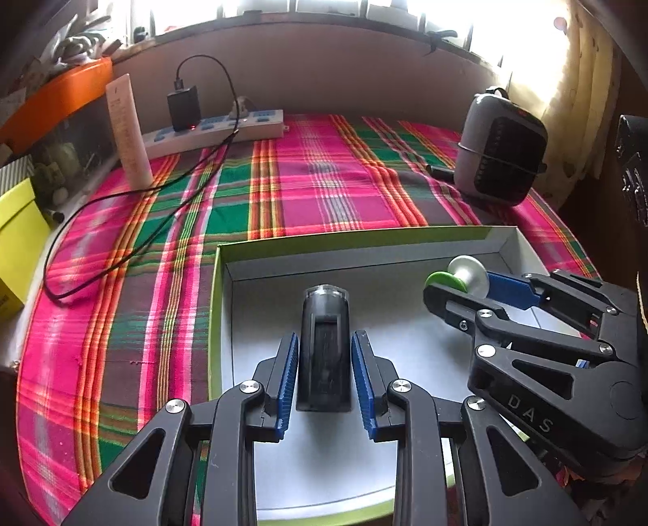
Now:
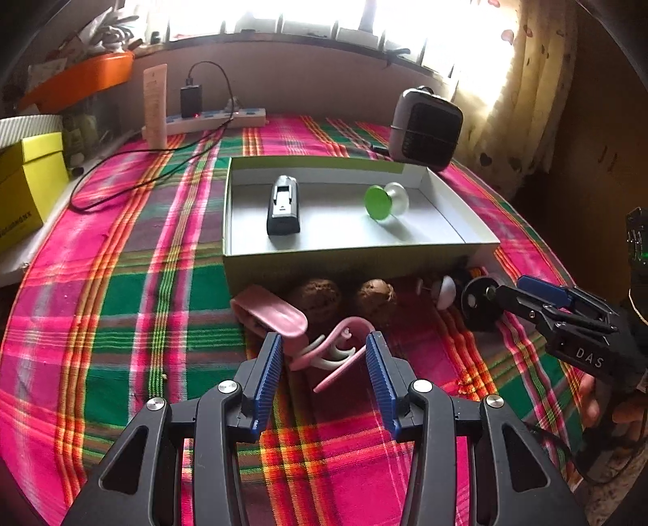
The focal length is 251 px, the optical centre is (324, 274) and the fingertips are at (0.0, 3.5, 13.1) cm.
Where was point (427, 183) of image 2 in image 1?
[513, 248]
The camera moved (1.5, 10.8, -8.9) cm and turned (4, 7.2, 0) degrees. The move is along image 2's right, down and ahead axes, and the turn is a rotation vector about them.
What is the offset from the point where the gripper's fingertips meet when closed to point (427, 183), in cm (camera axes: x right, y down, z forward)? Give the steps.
Match in image 1: (513, 248)
Lens distortion: too large to triangulate
Depth ≈ 28.6 cm
Right of the camera ≈ 13.3 cm
Down from the camera ≈ -11.7 cm
Offset = (right, down, depth) - fingertips = (13.3, -11.7, 28.6) - (0.0, 3.5, 13.1) = (13.3, -15.2, 15.5) cm
Between the fingers? no
